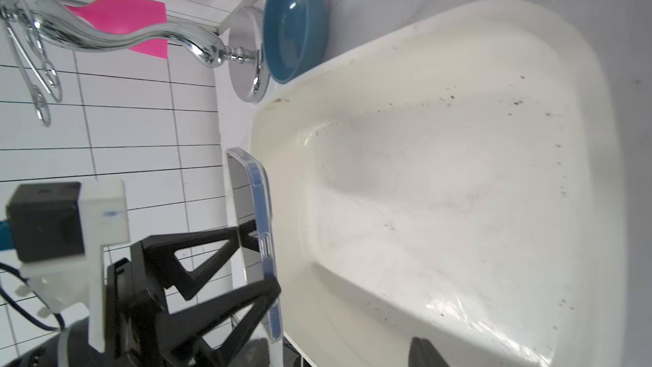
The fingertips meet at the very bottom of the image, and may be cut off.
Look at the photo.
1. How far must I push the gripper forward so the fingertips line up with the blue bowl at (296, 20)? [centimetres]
~36.2 cm
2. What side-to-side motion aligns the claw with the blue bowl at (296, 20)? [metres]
Left 0.061 m
